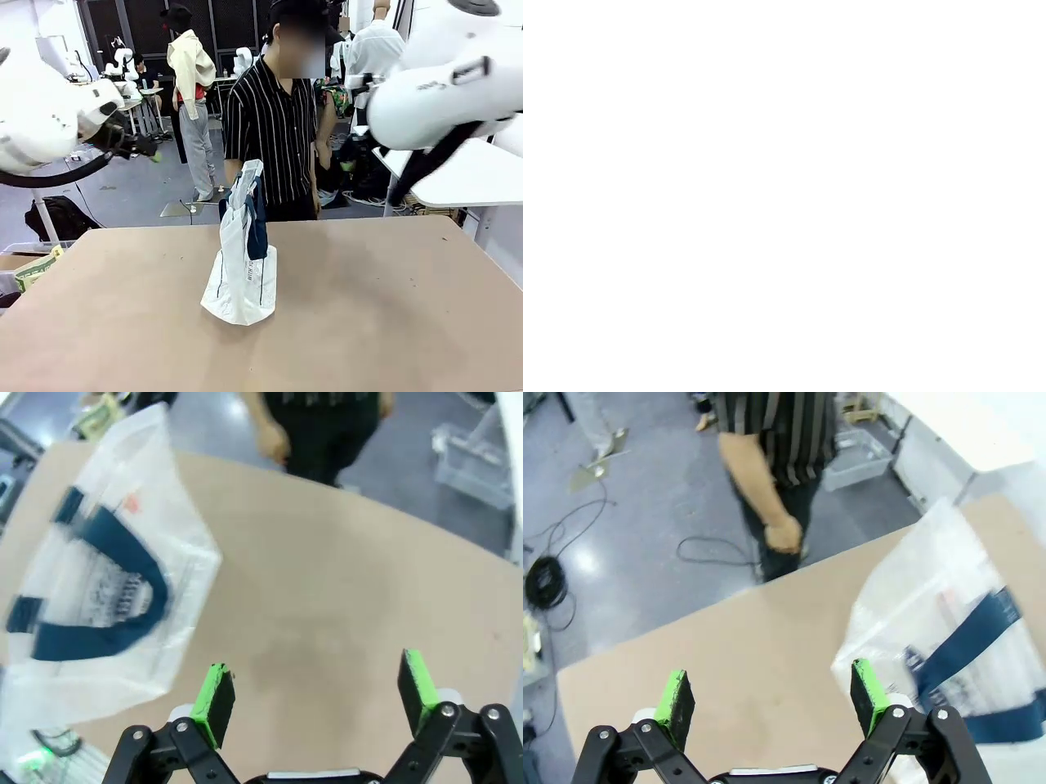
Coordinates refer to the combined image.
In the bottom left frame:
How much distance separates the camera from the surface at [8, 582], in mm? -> 424 mm.
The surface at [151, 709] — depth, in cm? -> 41 cm.
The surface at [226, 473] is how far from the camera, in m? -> 0.50 m.
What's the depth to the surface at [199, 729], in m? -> 0.10 m.
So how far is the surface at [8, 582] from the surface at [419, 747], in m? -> 0.66 m.
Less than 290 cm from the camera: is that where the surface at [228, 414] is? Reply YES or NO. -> YES.
